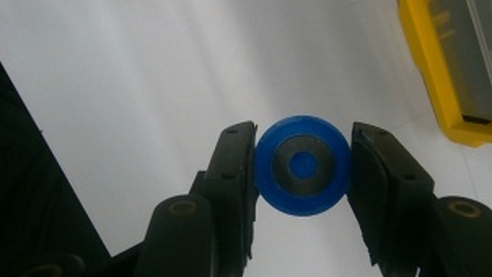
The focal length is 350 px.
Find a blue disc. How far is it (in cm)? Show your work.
Position in the image: (302, 149)
Endpoints: (303, 116), (303, 215)
Apparent size = 215 - 116 = 99 px
True size ≈ 2.5 cm
Distance from the camera = focal length · true size / apparent size = 350 · 2.5 / 99 = 8.8 cm
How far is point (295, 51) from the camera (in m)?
0.31
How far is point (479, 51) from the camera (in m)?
0.26
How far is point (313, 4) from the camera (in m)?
0.31
